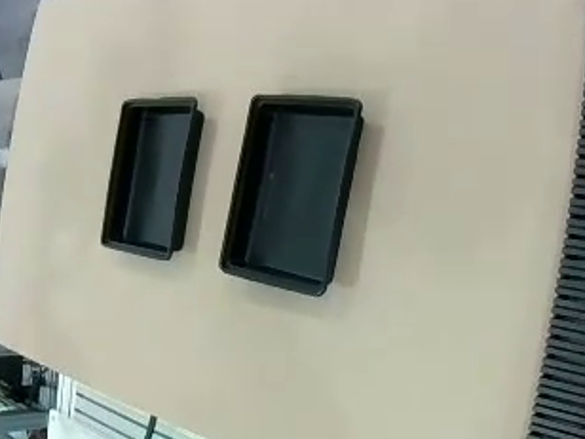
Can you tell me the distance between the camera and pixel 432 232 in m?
0.598

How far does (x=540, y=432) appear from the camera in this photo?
49.0cm

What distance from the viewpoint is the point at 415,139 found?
621 mm

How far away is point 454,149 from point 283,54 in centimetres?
24.0

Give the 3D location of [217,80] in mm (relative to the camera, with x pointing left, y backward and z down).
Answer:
(89, -795, -166)

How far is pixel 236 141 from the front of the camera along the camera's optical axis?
0.763m

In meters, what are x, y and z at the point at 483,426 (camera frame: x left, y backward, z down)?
(-0.163, -0.542, 0.174)

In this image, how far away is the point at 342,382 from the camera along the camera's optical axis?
2.098 ft

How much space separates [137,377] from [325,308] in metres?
0.306

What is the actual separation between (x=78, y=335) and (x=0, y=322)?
0.246 meters

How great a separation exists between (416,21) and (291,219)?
236mm

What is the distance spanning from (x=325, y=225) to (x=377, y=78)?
153 millimetres

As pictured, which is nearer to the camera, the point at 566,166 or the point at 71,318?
the point at 566,166

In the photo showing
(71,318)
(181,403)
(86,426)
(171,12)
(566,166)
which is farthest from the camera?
(86,426)

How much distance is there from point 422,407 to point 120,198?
1.581ft

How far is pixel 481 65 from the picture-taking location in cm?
58.5

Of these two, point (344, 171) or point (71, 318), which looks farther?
point (71, 318)

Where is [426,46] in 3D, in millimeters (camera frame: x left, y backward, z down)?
(-125, -624, -166)

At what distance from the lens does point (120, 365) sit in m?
0.854

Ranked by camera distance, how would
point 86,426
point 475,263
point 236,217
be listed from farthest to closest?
point 86,426
point 236,217
point 475,263

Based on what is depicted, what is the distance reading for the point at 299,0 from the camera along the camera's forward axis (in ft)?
2.390

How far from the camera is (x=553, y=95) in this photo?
54.1 centimetres

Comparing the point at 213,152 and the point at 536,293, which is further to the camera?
the point at 213,152
